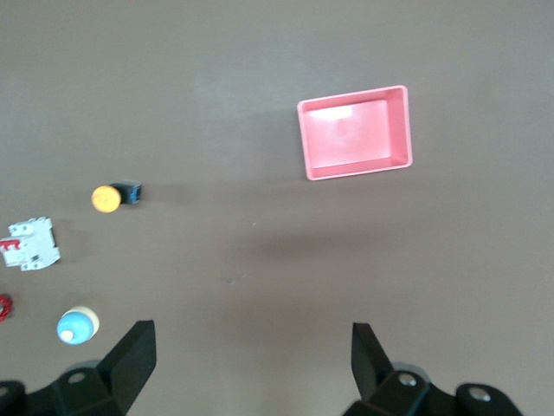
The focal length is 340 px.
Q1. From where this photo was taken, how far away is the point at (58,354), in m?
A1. 0.631 meters

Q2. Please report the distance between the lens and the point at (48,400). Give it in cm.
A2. 10.0 centimeters

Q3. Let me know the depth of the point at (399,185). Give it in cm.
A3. 53.7 centimeters

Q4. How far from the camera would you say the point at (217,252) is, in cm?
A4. 57.4 centimeters

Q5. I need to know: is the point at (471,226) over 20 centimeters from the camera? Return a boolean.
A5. true

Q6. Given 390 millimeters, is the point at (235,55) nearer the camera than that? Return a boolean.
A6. false

